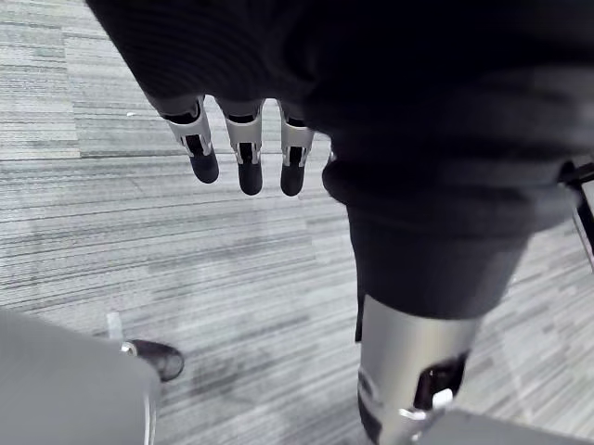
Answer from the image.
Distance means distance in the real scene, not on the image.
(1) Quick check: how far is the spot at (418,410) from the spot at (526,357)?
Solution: 117.4 cm.
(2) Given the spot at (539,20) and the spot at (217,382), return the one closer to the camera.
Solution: The spot at (539,20).
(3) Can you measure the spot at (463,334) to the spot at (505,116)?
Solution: 4.8 cm.
